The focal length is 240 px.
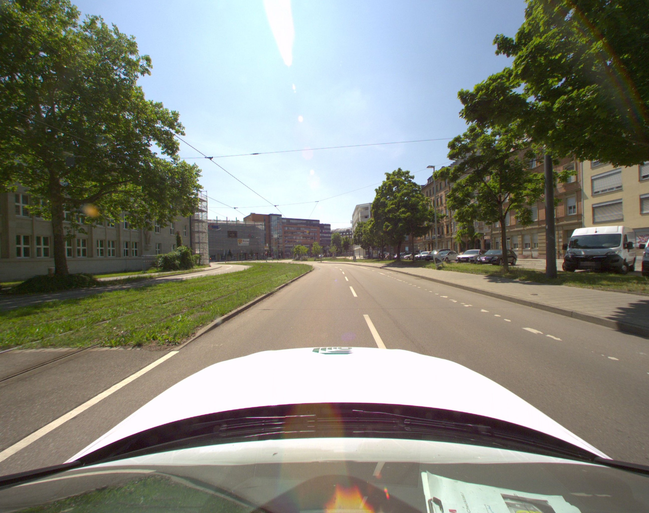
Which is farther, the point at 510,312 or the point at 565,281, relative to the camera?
the point at 565,281

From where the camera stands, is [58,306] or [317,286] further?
[317,286]

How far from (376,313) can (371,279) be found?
9456 mm

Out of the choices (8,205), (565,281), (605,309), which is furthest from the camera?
(8,205)

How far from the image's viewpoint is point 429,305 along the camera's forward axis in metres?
7.55

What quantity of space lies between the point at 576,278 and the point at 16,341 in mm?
17540

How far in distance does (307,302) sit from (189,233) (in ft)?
143

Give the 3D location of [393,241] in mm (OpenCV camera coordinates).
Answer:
(9648, -2063, 36468)

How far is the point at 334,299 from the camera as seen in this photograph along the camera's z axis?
344 inches

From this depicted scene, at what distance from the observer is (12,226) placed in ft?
65.0

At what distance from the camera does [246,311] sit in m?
6.96

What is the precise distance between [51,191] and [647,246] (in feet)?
110

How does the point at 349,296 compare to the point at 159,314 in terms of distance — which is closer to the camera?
the point at 159,314

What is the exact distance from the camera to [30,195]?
61.7 ft

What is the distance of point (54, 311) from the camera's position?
7.67 meters

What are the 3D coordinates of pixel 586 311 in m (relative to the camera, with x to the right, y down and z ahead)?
(6.23, 1.34, 5.89)

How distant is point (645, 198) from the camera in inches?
790

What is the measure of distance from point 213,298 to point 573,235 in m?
18.5

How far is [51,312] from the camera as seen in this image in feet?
23.8

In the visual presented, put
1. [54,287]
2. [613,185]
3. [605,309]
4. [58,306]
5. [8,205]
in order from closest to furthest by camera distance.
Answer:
1. [605,309]
2. [58,306]
3. [54,287]
4. [8,205]
5. [613,185]

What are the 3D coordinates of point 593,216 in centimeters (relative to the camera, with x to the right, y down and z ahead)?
(2626, -383, 2417)

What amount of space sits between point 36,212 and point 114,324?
2251cm

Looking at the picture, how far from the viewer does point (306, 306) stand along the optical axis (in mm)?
7460
